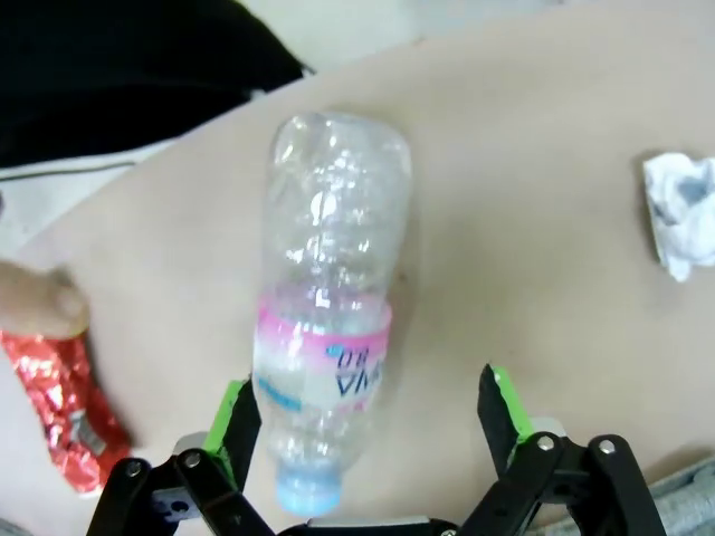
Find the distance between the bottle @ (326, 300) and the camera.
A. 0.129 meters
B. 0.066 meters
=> A
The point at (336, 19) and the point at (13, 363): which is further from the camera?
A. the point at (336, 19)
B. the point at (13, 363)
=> A
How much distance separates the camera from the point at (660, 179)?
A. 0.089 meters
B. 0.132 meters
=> B
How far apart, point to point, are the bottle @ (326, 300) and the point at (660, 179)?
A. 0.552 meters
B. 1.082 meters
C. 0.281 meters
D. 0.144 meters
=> D
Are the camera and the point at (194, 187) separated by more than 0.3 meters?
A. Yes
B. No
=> B
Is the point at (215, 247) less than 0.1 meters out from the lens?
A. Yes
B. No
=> B
